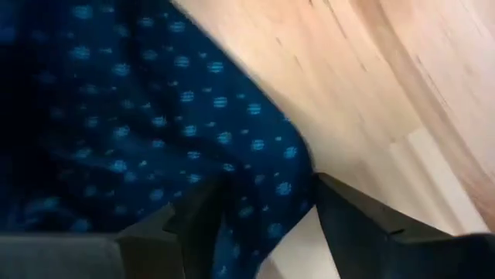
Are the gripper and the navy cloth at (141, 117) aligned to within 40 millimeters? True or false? false
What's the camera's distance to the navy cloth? 102 millimeters
